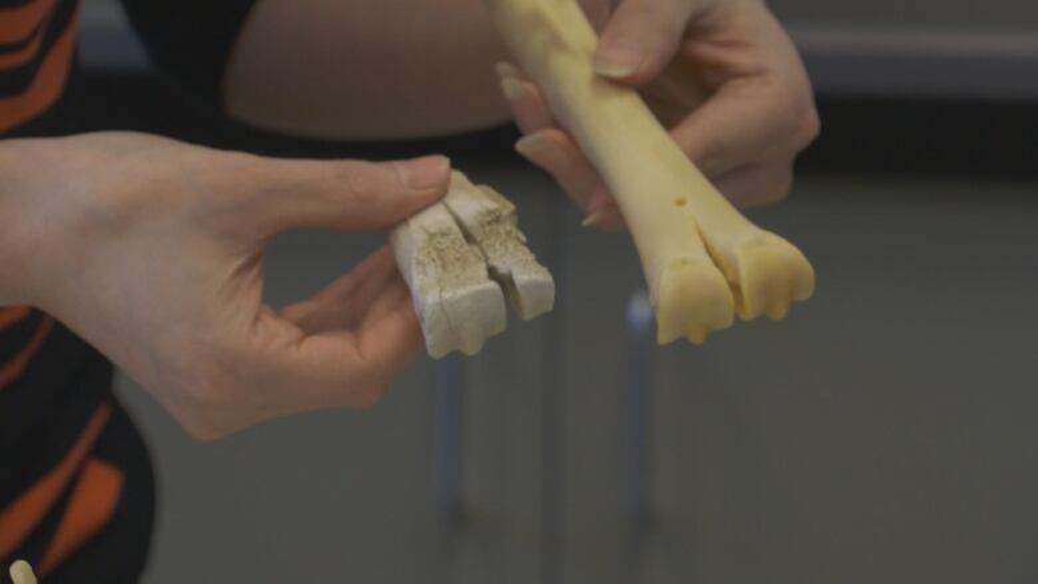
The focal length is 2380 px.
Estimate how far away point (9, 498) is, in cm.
85.2
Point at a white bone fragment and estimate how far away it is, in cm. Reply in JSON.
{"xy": [447, 284], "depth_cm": 72.7}
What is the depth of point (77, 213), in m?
0.73
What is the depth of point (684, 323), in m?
0.71
